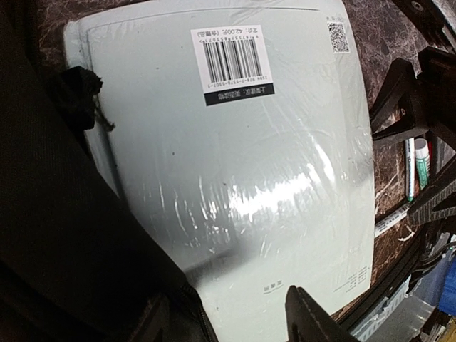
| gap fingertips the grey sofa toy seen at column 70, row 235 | not in this picture |
